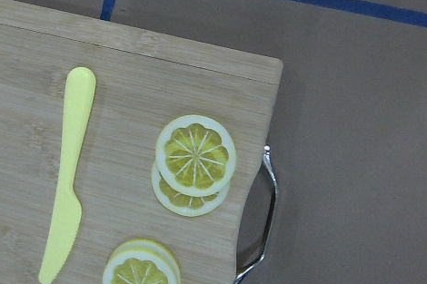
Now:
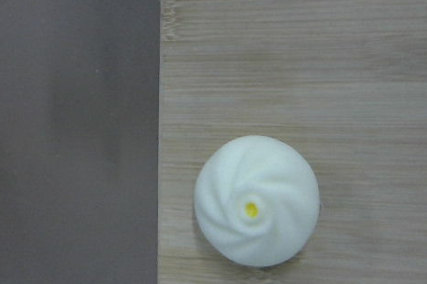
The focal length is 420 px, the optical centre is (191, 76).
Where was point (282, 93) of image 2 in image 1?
out of view
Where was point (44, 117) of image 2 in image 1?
out of view
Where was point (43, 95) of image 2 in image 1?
out of view
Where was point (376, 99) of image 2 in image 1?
out of view
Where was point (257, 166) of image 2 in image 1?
out of view
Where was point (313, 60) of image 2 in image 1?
out of view
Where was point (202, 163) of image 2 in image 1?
out of view
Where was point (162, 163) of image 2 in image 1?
out of view
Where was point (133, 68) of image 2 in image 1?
out of view
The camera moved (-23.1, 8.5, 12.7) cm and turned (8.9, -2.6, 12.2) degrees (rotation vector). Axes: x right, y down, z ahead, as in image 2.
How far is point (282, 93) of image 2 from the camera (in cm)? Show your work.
Match in image 1: out of view, so can't triangulate
Depth ≈ 21.7 cm
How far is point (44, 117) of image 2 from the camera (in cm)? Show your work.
Match in image 1: out of view, so can't triangulate
Depth ≈ 25.7 cm
